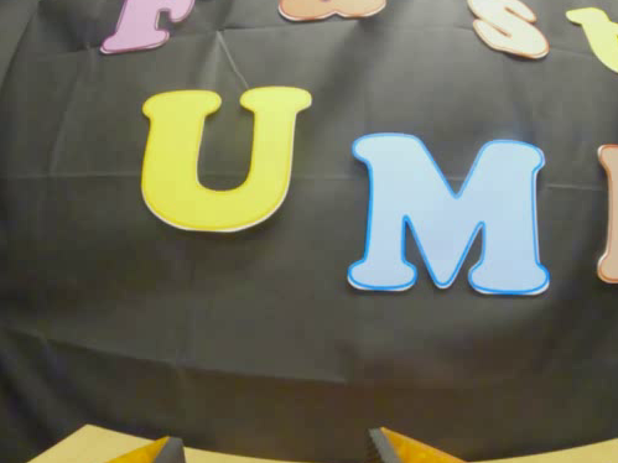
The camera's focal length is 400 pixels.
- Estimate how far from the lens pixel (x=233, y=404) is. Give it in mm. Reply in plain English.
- The z-distance from the camera to pixel (x=233, y=404) is 637 millimetres.
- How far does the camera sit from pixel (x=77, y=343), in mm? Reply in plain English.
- The distance from the camera to pixel (x=77, y=343) comes out to 670 millimetres.
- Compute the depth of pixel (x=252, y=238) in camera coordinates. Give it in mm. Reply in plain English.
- From the lens, pixel (x=252, y=238) is about 694 millimetres away.
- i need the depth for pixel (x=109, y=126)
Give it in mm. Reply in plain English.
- Relative to the camera, pixel (x=109, y=126) sits at a depth of 767 millimetres.
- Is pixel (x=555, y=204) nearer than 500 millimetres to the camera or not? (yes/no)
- no
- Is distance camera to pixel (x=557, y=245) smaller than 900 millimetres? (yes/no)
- yes
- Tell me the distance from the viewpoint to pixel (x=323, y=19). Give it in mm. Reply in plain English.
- Pixel (x=323, y=19) lies at roughly 794 millimetres from the camera.
